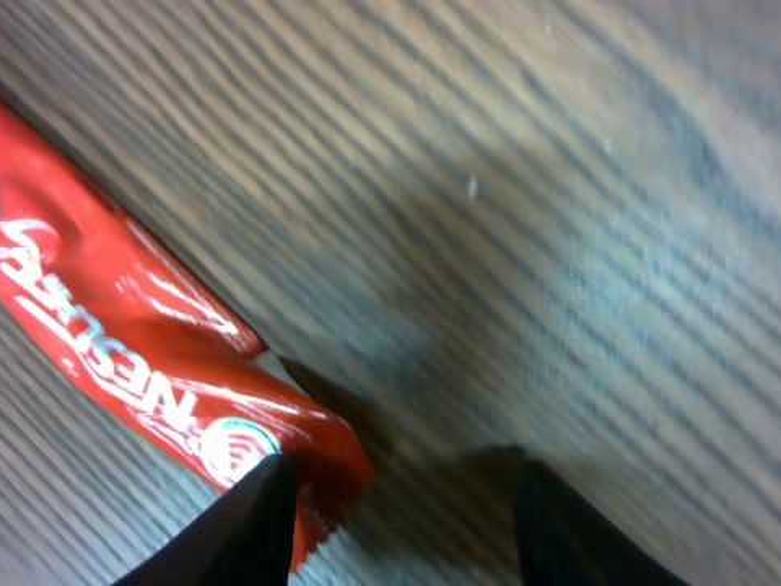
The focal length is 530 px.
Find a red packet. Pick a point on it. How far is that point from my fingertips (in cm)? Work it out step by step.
Where the fingertips would meet: at (407, 484), depth: about 9.5 cm
Red packet: at (132, 327), depth: about 10.5 cm
Ahead = object depth - fingertip depth = 10.5 - 9.5 = 1.0 cm
Right of the fingertips: about -5.5 cm
Down from the fingertips: about -2.7 cm
Distance = sqrt(ahead^2 + right^2 + down^2) = sqrt(1.0^2 + (-5.5)^2 + (-2.7)^2) = 6.2 cm
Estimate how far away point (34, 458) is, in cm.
11.1
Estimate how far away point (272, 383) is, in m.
0.101
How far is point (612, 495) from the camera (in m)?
0.096
